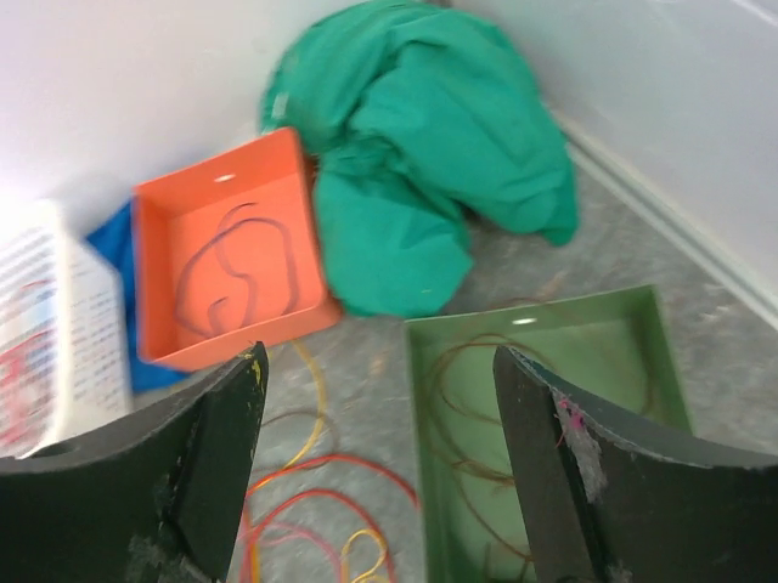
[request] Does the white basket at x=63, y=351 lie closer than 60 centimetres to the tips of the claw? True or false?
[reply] true
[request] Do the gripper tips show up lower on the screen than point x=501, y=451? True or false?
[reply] false
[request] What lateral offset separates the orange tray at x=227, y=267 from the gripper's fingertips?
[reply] 16.8 centimetres to the left
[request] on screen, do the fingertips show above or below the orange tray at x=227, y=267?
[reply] below
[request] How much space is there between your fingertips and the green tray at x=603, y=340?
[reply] 29.4 centimetres
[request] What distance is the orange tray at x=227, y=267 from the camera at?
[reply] 51.3 centimetres
